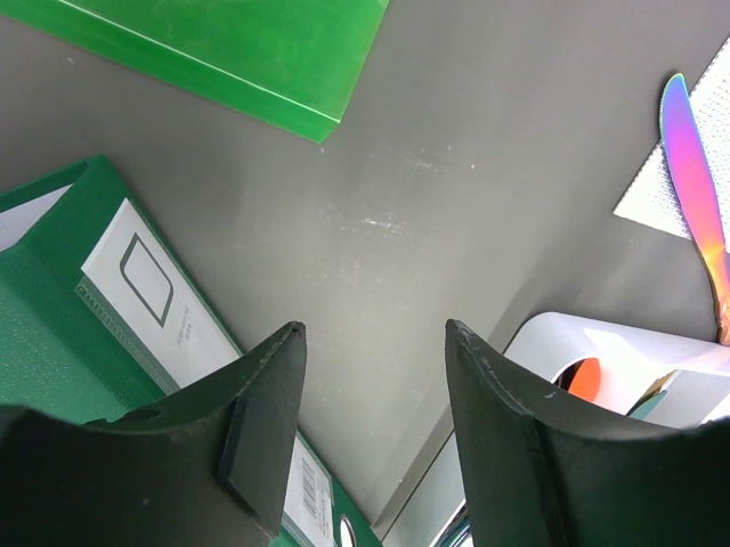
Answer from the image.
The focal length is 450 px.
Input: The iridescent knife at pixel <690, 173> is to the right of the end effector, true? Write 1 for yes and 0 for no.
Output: 1
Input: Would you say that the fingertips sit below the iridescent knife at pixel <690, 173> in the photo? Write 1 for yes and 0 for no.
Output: 1.
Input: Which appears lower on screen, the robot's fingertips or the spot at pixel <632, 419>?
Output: The spot at pixel <632, 419> is lower in the camera image.
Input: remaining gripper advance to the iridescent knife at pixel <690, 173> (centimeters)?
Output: 9.9 centimeters or so.
